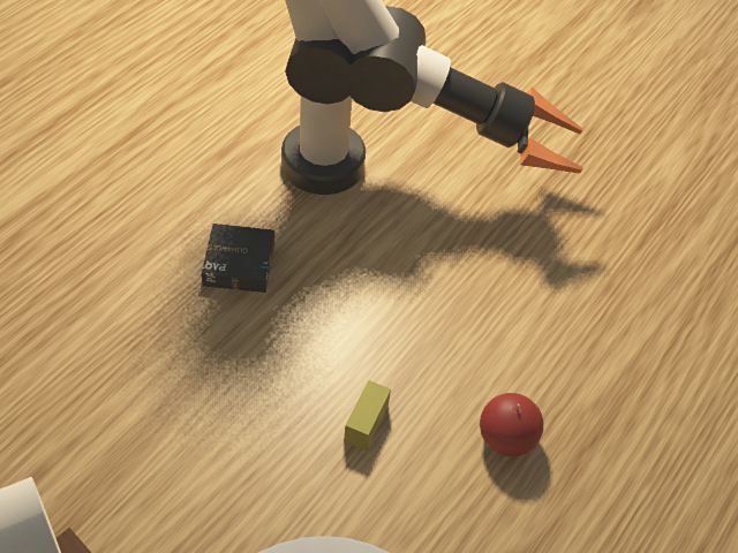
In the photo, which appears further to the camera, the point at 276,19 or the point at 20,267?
the point at 276,19

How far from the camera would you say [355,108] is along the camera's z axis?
146.6cm

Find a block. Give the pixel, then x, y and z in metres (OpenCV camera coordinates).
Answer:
(367,415), at (-0.002, 0.151, 1.123)

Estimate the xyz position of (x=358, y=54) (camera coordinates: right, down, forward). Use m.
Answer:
(-0.013, -0.254, 1.186)

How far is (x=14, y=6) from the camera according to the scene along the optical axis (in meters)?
1.551

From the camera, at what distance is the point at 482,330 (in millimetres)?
1247

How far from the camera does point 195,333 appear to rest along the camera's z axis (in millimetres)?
1216

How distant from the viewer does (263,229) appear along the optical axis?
4.219 ft

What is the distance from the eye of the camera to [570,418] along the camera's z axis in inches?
46.44

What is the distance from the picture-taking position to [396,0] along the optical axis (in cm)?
162.0

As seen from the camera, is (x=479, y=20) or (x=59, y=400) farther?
(x=479, y=20)

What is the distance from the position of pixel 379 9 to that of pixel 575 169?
1.010 ft

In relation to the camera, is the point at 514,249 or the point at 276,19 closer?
the point at 514,249

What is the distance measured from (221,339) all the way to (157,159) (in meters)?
0.305

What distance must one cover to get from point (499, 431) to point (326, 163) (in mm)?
440

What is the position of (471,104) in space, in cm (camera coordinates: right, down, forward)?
(12.2, -20.6, 123.5)

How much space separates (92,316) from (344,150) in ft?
1.251

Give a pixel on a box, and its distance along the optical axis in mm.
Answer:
[238, 258], 1256 mm

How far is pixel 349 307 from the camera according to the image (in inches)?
49.39
